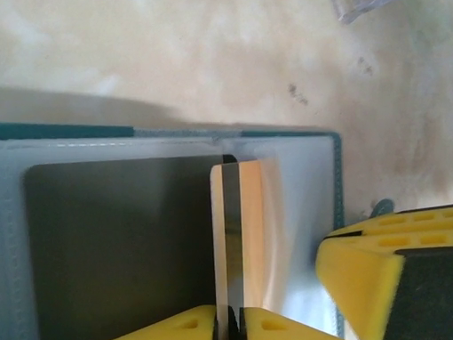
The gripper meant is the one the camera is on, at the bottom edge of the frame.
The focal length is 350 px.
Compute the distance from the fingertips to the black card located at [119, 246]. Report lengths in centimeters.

roughly 3.6 cm

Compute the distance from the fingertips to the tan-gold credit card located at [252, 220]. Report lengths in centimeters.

roughly 3.5 cm

